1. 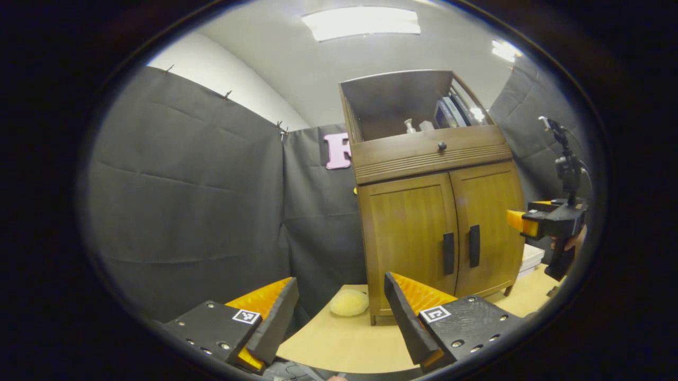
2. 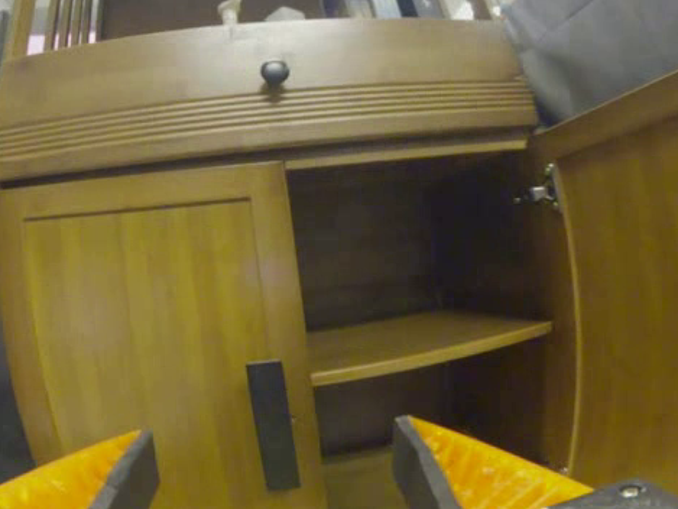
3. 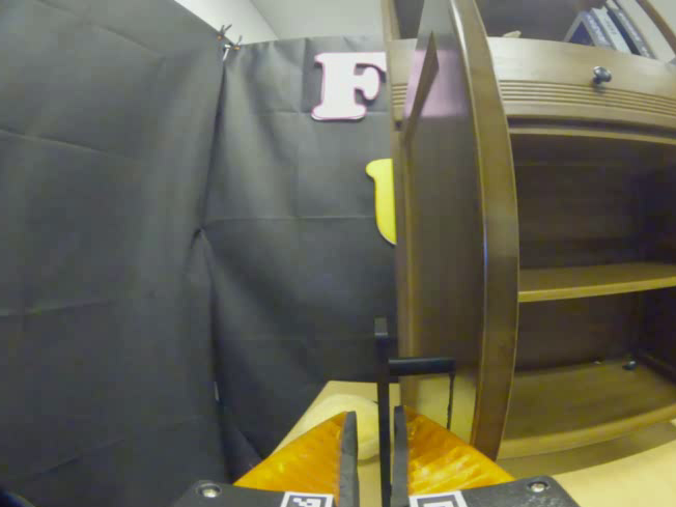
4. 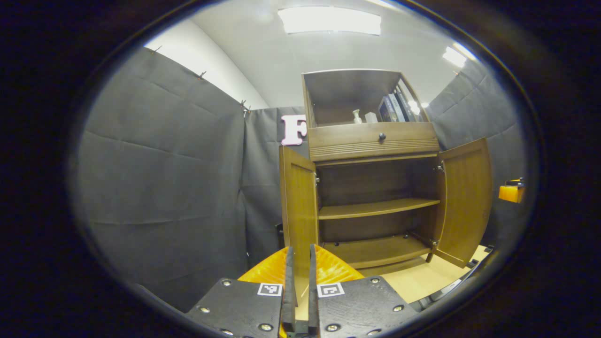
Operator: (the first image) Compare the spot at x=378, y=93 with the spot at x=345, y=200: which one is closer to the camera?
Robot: The spot at x=378, y=93 is closest.
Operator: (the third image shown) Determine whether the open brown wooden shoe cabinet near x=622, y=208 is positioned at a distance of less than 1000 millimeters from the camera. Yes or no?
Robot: Yes
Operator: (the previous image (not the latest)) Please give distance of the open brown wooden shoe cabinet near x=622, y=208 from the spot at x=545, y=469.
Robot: ~692 millimeters
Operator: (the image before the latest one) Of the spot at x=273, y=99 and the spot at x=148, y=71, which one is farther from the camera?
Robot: The spot at x=273, y=99 is deeper.
